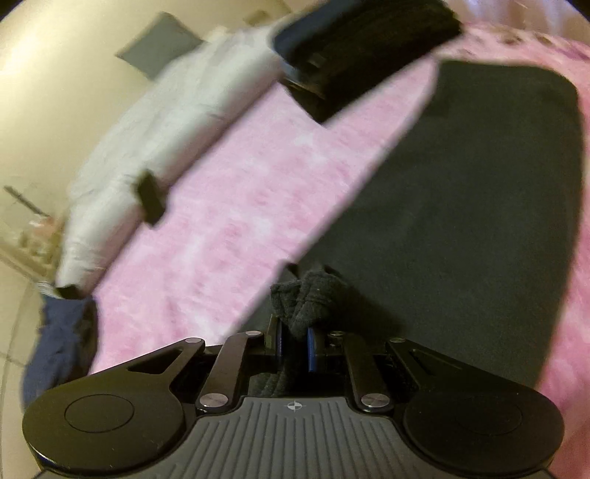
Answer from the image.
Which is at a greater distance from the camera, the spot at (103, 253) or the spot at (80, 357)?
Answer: spot at (103, 253)
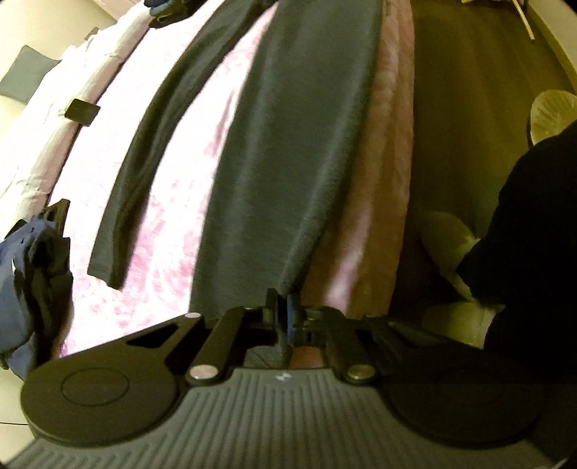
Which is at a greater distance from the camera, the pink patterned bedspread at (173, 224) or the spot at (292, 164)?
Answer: pink patterned bedspread at (173, 224)
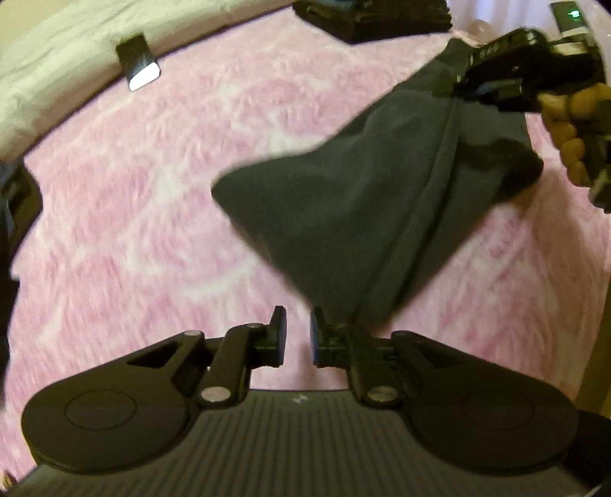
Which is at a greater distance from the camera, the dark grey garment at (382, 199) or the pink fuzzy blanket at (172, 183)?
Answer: pink fuzzy blanket
